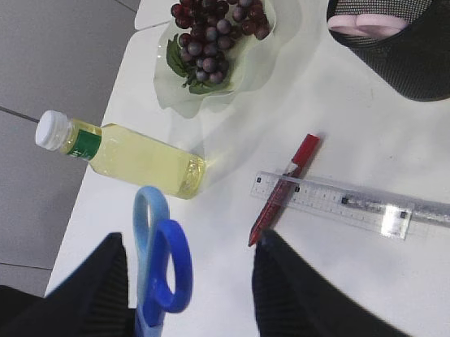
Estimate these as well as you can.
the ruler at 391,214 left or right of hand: right
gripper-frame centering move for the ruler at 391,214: right by 6.5 inches / down by 4.0 inches
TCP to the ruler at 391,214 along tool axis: 6.6 inches
